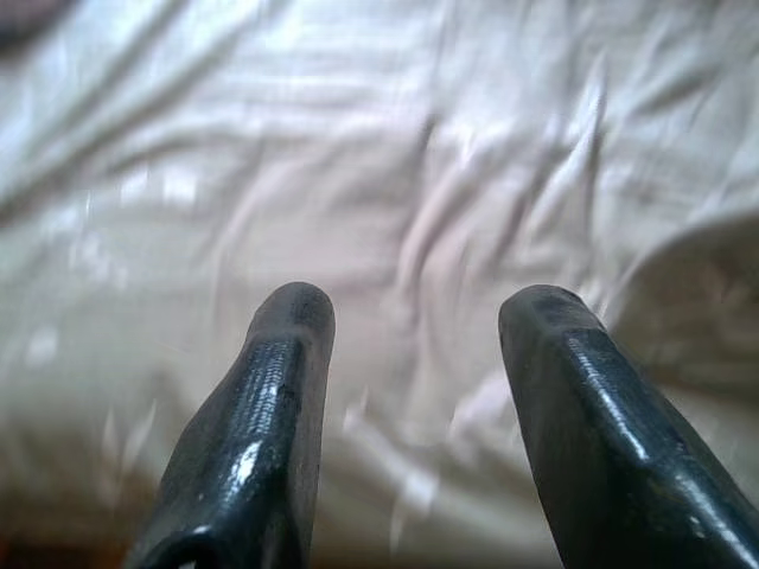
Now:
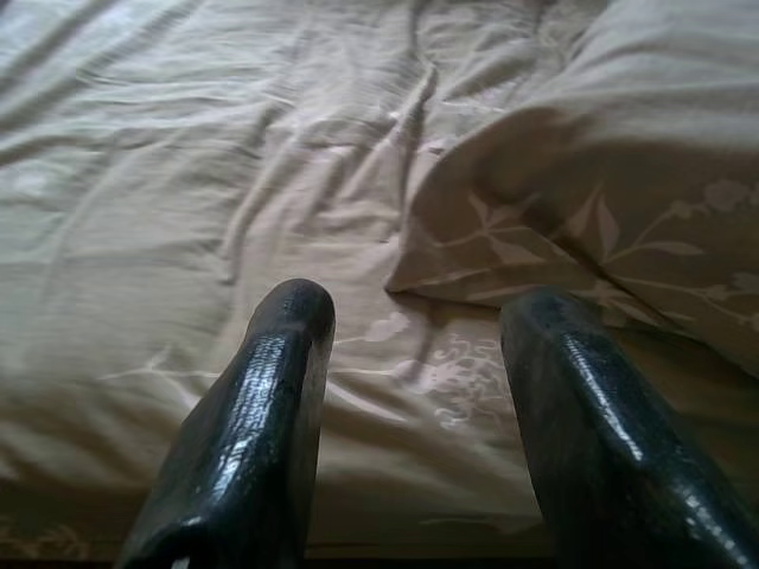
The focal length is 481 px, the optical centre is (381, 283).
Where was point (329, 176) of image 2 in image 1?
[511, 203]
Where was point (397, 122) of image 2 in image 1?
[577, 144]
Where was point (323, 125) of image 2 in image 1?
[493, 140]
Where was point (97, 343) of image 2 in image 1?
hidden
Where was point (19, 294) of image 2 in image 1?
[189, 318]
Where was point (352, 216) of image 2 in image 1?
[543, 255]
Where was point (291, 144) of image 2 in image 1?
[460, 160]
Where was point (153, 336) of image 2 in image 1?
[344, 381]
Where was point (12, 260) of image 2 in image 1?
[174, 276]
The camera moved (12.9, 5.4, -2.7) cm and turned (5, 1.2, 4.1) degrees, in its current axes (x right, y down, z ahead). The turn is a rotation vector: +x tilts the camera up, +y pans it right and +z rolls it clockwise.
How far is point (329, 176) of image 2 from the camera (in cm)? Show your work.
In image 1: (511, 203)
Lens distortion: small
With the camera's turn undone = (511, 203) rotated by (-5, -1.2, -4.1) degrees = (494, 237)
Shift in x = 494 - 329 = 165 px
Pixels from centre = 494 - 381 = 113 px
Depth = (focal length · move right - pixels from centre · move ahead) / shift = (481 · 12.9 - 113 · (-2.7)) / 165 = (6204.9 - (-305.1)) / 165 = 6510 / 165 = 39.5 cm
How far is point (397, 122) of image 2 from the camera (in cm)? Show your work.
In image 1: (577, 144)
Lens distortion: small
With the camera's turn undone = (577, 144) rotated by (-5, -1.2, -4.1) degrees = (553, 177)
Shift in x = 553 - 397 = 156 px
Pixels from centre = 553 - 381 = 172 px
Depth = (focal length · move right - pixels from centre · move ahead) / shift = (481 · 12.9 - 172 · (-2.7)) / 156 = (6204.9 - (-464.4)) / 156 = 6669.3 / 156 = 42.8 cm
